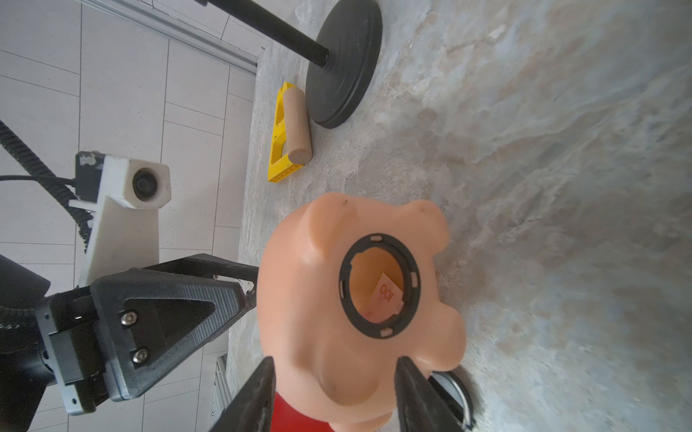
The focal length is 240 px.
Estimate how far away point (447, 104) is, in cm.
16.1
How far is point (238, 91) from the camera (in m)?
0.613
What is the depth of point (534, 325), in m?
0.117
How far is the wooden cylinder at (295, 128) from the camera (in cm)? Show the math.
Physical span ~ 9.9 cm
Opposite edges: (292, 87), (299, 164)
Span in the image = sqrt((299 - 292)**2 + (164 - 87)**2) = 77 px
Distance = focal length * physical span / span in the image = 240 * 9.9 / 77 = 30.9 cm
